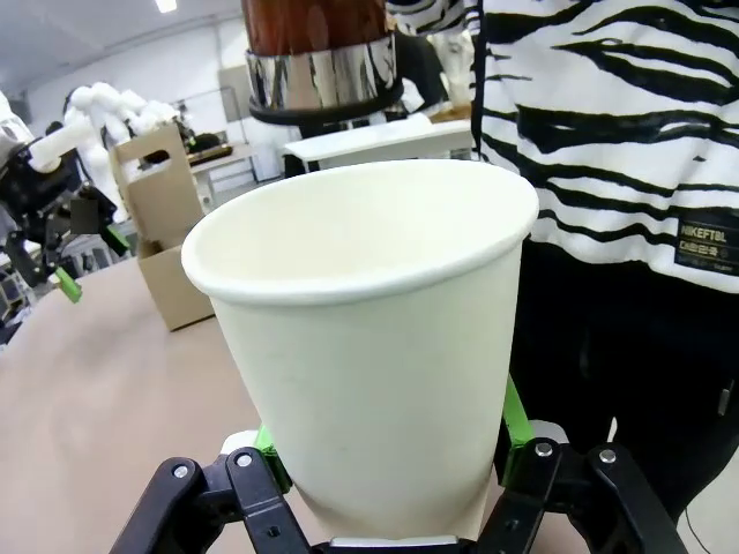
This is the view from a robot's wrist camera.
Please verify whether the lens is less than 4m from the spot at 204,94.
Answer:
no
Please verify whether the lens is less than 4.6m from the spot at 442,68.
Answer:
yes
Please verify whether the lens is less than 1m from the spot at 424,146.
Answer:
no
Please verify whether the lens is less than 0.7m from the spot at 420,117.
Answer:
no
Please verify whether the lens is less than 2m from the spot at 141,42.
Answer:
no
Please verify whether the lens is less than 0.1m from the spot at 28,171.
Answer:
no
